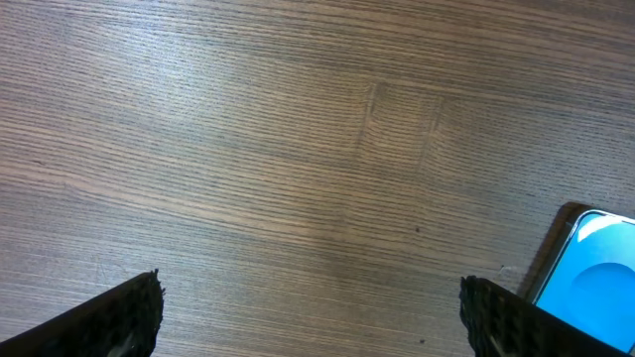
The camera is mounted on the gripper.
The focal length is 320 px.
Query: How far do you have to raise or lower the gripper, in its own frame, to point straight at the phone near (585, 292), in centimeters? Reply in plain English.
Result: In the gripper's frame, the vertical correction needed to align with the phone near (585, 292) is 7.2 centimeters down.
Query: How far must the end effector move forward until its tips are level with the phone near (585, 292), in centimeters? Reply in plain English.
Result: The axial distance from the jaws to the phone near (585, 292) is 7.1 centimeters.
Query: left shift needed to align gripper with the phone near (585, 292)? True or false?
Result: False
